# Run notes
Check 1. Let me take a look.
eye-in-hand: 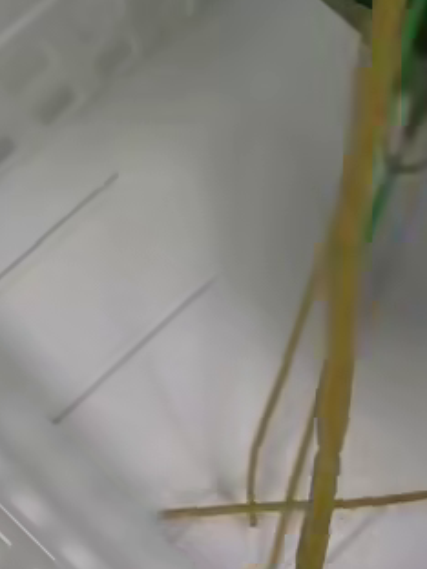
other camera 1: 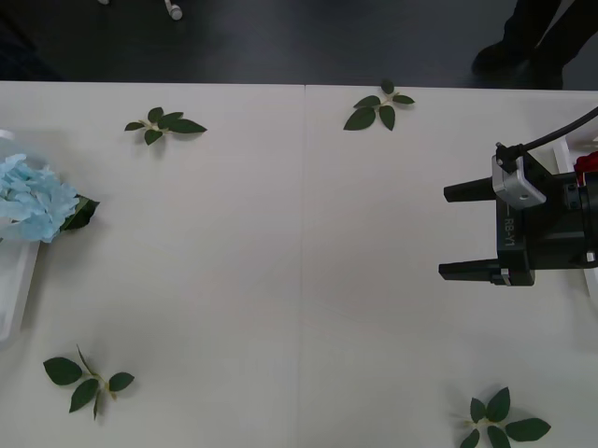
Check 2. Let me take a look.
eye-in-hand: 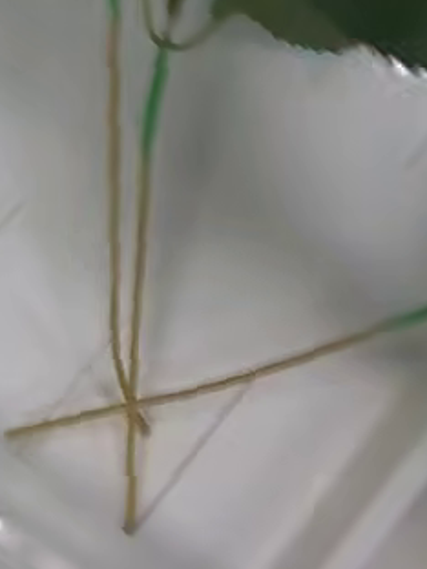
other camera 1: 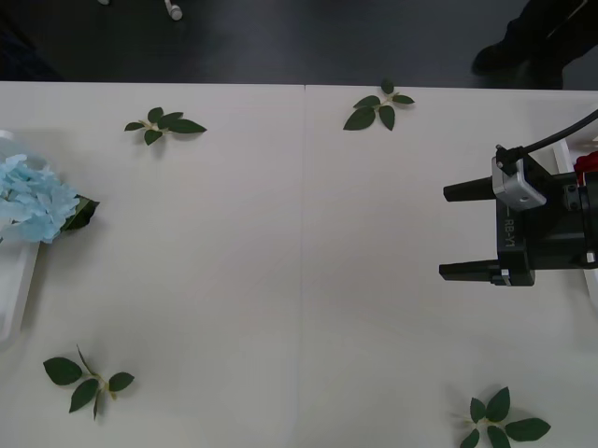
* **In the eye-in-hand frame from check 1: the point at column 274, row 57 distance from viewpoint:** 261 millimetres
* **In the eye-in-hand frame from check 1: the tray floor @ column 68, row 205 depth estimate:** 261 millimetres
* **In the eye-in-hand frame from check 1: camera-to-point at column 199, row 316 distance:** 267 millimetres
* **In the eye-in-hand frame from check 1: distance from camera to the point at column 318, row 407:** 252 millimetres
